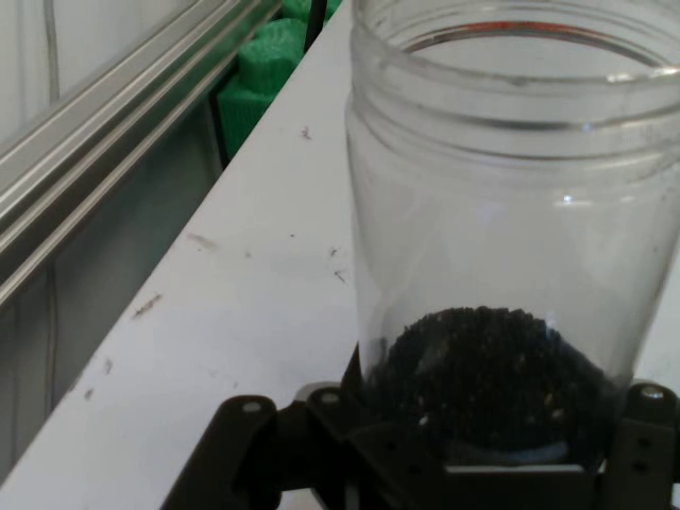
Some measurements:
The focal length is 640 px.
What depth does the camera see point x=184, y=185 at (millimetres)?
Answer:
816
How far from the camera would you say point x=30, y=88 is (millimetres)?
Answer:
544
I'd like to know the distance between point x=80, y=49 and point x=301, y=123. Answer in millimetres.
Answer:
259
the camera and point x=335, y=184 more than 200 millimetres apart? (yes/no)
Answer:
Yes
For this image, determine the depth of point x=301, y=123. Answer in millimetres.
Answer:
471
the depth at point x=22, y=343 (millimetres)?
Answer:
564
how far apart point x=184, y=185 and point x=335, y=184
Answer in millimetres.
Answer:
456
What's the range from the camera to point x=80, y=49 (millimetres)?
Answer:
593
